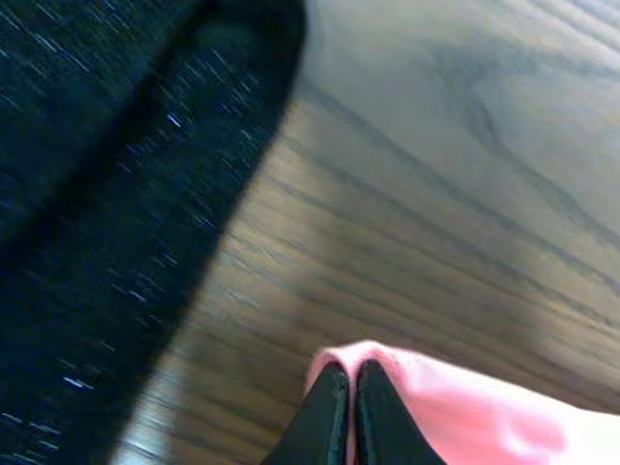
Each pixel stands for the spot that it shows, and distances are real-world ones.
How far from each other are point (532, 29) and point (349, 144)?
8.6 centimetres

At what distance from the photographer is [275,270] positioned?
0.113 metres

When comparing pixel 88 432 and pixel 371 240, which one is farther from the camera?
pixel 371 240

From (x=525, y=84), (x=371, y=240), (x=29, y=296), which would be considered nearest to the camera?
(x=29, y=296)

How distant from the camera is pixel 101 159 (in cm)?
10.1

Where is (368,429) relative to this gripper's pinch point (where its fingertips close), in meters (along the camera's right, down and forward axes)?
(0.002, -0.004, -0.031)

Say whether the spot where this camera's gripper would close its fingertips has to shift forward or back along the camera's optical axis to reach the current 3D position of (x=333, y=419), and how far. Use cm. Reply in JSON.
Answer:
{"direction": "back", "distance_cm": 2.8}

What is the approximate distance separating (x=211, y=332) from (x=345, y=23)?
105 mm

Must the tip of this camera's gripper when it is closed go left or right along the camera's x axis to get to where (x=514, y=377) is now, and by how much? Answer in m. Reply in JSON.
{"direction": "right", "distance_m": 0.049}

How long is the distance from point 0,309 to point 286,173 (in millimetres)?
72

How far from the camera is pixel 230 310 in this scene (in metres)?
0.109

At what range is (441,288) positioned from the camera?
116 mm

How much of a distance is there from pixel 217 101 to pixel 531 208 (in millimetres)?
98

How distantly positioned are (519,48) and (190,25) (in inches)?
4.34

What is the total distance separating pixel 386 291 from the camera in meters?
0.115

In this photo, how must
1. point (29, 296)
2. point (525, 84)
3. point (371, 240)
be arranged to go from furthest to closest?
point (525, 84) → point (371, 240) → point (29, 296)

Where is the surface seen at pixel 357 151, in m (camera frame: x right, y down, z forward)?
(0.014, -0.024, 0.125)

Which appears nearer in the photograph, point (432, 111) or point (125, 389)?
point (125, 389)

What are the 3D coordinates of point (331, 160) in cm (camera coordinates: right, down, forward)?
(0.7, -2.1, 12.3)

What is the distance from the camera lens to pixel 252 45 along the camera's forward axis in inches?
4.75

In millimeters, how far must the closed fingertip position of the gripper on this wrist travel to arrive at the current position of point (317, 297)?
24

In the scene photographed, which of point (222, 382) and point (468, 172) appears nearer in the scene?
point (222, 382)

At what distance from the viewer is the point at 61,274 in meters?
0.097

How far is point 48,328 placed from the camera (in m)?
0.096

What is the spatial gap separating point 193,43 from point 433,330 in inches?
3.89

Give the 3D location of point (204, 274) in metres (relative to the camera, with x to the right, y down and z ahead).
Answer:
(-0.027, 0.011, 0.111)

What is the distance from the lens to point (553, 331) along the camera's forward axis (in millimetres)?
116
